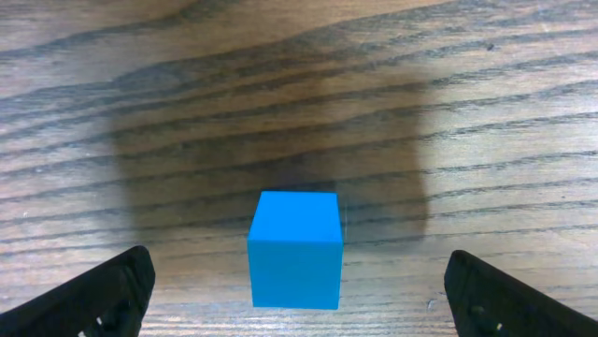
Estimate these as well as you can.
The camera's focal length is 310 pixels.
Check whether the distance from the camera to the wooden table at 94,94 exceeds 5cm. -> Yes.
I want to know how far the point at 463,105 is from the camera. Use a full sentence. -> In this image, the depth of the point at 463,105 is roughly 9.0cm.
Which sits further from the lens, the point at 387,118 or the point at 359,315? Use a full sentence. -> When the point at 359,315 and the point at 387,118 are compared by camera distance, the farther is the point at 359,315.
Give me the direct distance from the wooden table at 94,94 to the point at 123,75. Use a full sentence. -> As the crow flies, the wooden table at 94,94 to the point at 123,75 is 1.2cm.
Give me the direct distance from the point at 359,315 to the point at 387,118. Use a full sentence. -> The vector from the point at 359,315 to the point at 387,118 has a length of 8.3cm.
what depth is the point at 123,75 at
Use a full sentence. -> Seen from the camera, the point at 123,75 lies at a depth of 9.0cm.
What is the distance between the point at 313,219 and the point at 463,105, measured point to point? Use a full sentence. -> From the point at 313,219 to the point at 463,105 it is 5.6cm.
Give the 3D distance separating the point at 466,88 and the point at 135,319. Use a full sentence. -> The segment joining the point at 466,88 and the point at 135,319 has a length of 11.8cm.
